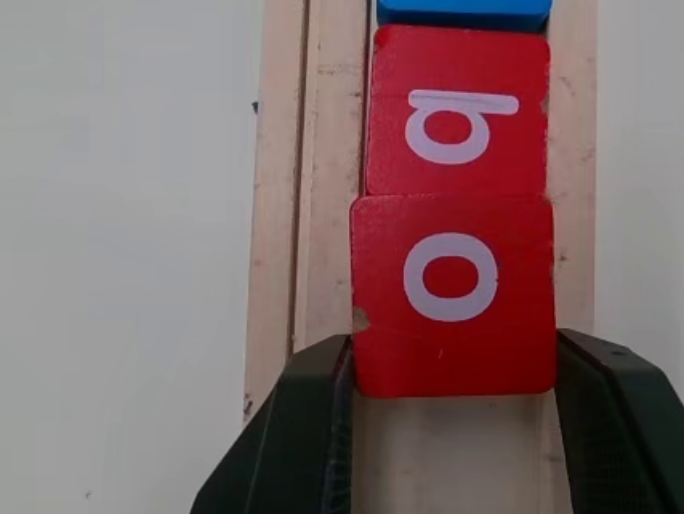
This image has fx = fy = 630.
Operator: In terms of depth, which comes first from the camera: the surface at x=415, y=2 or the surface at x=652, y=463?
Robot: surface at x=652, y=463
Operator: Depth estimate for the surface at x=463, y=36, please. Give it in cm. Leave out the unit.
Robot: 11.1
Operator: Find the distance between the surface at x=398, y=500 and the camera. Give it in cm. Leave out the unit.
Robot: 10.8
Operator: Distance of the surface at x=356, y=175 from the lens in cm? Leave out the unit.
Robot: 11.5
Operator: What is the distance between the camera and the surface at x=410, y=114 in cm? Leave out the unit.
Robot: 11.0
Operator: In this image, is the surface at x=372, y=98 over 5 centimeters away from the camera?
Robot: yes
